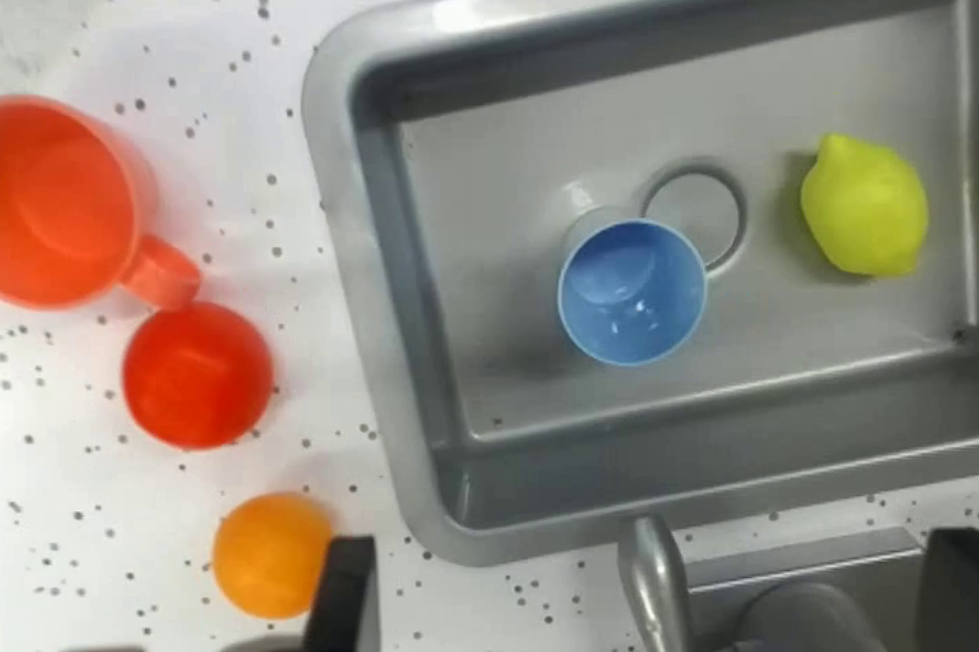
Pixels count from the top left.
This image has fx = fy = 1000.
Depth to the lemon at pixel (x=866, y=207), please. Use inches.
Around 13.7 in
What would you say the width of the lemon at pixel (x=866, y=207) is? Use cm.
Around 4.4 cm
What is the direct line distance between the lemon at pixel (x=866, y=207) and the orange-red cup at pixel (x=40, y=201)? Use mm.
Around 273 mm
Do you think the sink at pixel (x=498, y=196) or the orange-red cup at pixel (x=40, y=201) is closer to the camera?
The orange-red cup
